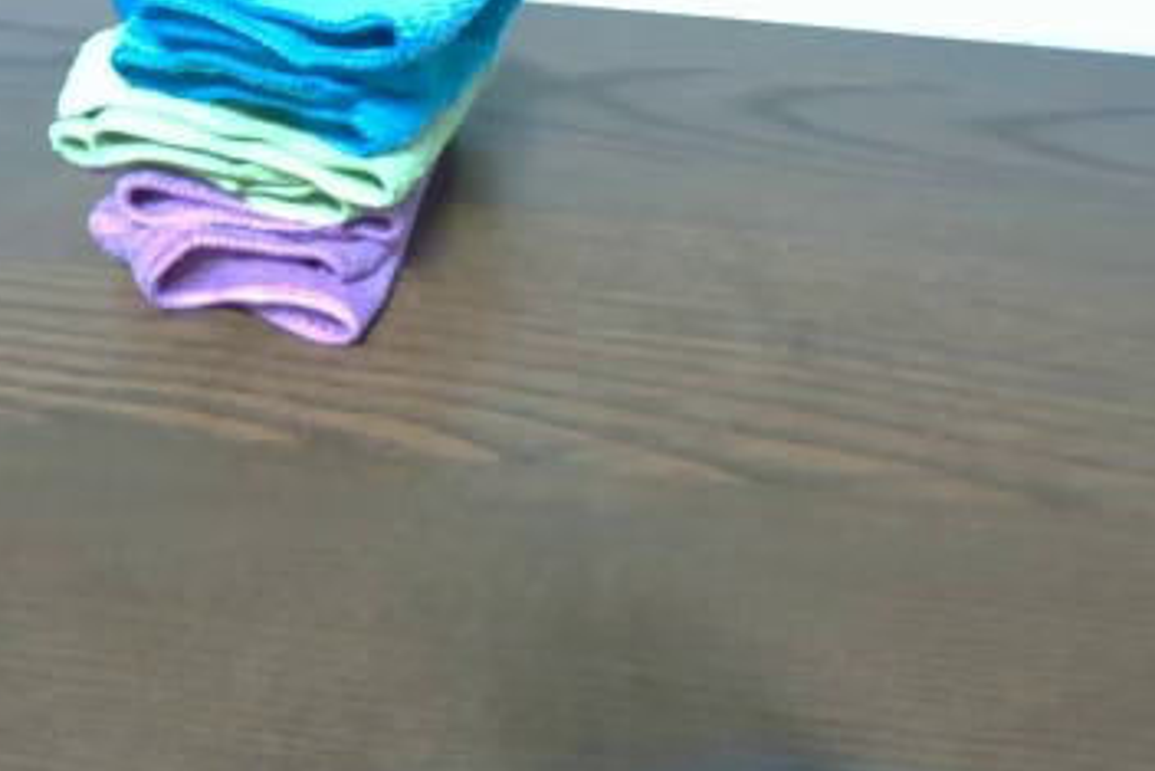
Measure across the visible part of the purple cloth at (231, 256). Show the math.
True size ≈ 9.7 cm
Opposite edges: (105, 250), (399, 265)
Size in pixels = √((399 - 105)² + (265 - 250)²) = 294 px
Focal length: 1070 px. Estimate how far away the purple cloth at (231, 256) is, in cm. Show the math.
Depth = focal length · true size / size in pixels = 1070 · 9.7 / 294 = 35.3 cm
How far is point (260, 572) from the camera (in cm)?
28.5
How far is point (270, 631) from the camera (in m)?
0.272
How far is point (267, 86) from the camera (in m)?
0.325
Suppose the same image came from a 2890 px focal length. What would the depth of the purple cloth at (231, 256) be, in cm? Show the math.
Depth = focal length · true size / size in pixels = 2890 · 9.7 / 294 = 95.4 cm
